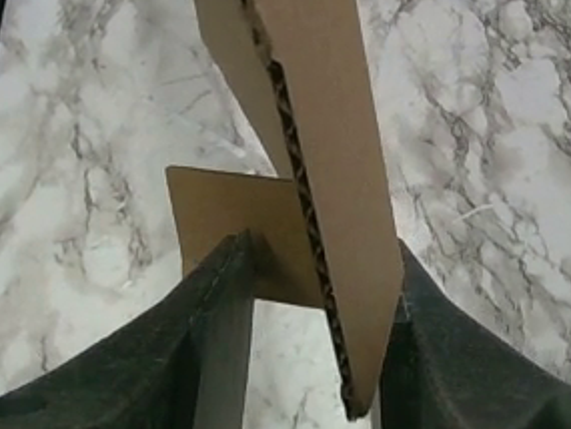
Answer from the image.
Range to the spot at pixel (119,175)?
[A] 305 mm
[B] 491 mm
B
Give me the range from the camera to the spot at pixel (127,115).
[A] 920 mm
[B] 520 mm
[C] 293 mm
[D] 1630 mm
B
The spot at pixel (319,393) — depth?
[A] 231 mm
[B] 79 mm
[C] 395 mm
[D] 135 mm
C
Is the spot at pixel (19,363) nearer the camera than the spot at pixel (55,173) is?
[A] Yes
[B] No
A
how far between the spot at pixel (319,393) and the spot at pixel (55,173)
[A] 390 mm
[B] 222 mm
B
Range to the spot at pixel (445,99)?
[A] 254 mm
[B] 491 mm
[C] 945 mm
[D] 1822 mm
B
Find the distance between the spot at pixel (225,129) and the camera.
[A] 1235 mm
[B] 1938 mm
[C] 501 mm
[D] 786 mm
C
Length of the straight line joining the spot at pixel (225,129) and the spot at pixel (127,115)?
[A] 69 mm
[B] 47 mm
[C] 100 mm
A
